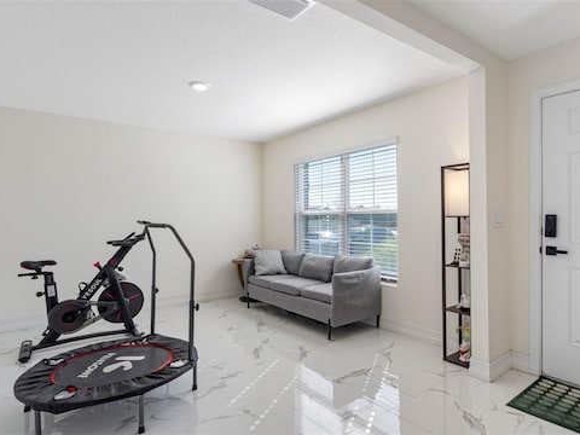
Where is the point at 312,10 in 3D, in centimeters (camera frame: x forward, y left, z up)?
(228, -15, 130)

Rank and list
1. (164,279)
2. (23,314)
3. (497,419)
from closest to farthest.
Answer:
1. (497,419)
2. (23,314)
3. (164,279)

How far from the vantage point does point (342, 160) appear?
4759 millimetres

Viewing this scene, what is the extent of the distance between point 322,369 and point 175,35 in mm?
2776

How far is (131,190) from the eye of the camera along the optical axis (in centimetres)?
513

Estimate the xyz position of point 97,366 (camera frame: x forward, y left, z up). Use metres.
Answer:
(2.59, 1.30, -1.02)

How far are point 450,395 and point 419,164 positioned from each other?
2182 millimetres

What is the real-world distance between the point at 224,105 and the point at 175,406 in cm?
306

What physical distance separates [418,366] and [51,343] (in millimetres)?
3367

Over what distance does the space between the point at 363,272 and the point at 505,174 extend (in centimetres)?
169

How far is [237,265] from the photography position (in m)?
5.91

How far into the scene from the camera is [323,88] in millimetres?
3640

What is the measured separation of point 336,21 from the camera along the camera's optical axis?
2398 millimetres

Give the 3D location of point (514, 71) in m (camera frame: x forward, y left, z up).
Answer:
(2.83, -1.81, 1.17)

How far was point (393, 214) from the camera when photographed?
161 inches

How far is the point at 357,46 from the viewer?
2.74 meters

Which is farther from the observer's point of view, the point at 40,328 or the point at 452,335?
the point at 40,328

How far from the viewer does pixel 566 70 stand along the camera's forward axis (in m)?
2.53

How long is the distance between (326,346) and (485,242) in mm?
1776

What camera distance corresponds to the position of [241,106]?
13.9 feet

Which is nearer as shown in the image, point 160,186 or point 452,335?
point 452,335

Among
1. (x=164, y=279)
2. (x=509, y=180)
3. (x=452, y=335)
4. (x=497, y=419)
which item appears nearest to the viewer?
(x=497, y=419)
